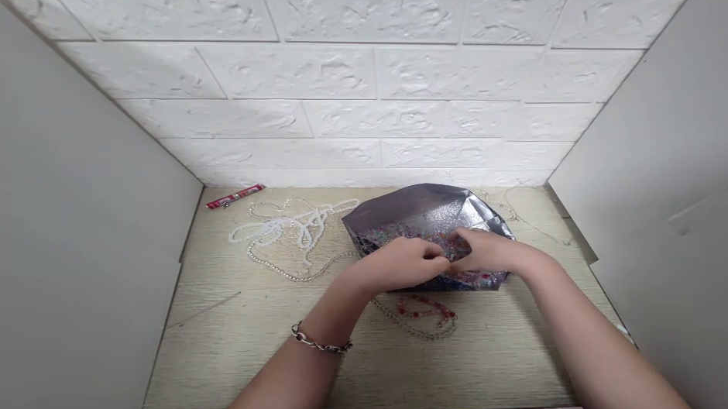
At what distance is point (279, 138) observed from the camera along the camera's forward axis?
0.415 metres

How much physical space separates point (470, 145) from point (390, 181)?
167 mm

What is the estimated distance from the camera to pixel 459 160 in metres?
0.413

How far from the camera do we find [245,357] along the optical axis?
28.3 cm

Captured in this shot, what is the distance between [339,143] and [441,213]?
22.1 cm

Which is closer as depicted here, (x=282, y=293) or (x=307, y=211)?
(x=282, y=293)

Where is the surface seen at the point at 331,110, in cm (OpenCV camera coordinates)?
(-4.3, -17.4, 36.0)

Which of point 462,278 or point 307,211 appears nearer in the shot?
point 462,278

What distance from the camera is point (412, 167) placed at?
1.442 ft

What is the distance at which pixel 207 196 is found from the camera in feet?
1.668

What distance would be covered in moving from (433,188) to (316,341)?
0.904 ft

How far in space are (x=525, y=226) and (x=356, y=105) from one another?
0.361 metres

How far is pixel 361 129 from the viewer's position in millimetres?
380

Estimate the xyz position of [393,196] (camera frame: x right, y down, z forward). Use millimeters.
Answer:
(43, -14, 356)

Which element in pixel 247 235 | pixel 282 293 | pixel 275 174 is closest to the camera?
pixel 282 293

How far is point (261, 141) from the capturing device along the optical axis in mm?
425

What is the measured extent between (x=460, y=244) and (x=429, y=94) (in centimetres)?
27.7

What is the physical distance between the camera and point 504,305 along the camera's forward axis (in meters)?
0.277

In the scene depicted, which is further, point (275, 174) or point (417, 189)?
point (275, 174)

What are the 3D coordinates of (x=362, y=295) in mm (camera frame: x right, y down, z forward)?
(-1, 106, 217)

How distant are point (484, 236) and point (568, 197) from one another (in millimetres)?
210

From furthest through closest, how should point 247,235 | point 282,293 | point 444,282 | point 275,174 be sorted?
point 275,174 → point 247,235 → point 282,293 → point 444,282

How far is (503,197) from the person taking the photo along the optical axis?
428 mm
